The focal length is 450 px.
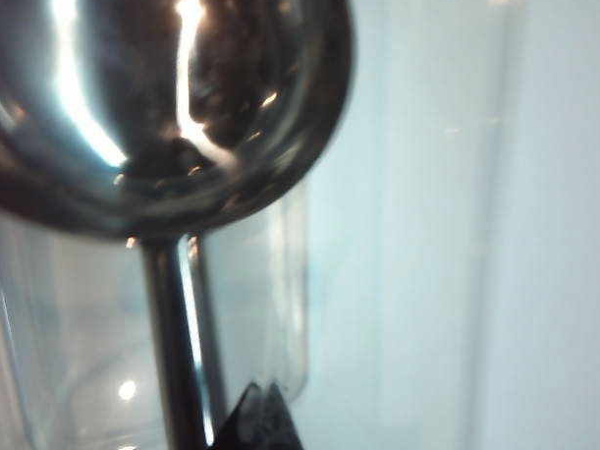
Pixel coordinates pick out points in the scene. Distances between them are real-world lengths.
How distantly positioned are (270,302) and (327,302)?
0.092ft

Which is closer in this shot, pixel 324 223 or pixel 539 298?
pixel 324 223

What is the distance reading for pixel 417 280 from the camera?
227mm

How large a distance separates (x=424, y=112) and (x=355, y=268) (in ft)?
0.267

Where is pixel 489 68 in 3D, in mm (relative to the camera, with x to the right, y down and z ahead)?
(94, -77, 220)

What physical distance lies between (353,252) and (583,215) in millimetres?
146

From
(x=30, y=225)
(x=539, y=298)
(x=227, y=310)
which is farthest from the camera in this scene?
(x=539, y=298)

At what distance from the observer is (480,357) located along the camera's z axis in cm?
24.9

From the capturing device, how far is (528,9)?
0.223 meters

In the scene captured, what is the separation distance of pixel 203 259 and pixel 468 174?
0.138m

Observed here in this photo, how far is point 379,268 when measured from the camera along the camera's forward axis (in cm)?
21.8

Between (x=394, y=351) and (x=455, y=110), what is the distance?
0.407 feet

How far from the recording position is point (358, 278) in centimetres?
21.5

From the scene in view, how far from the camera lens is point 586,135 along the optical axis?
0.248 m

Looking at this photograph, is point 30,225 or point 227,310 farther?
point 227,310

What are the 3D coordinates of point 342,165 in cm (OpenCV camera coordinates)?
(1.9, -2.7, 20.3)

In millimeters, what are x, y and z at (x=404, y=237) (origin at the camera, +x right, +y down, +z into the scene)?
(51, 6, 220)

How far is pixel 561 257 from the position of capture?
256mm

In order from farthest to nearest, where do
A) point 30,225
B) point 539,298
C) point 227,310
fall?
point 539,298
point 227,310
point 30,225

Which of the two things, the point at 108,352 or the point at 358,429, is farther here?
the point at 358,429

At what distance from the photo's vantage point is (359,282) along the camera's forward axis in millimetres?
216

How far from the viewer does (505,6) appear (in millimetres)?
218

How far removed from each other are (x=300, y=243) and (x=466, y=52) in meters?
0.123
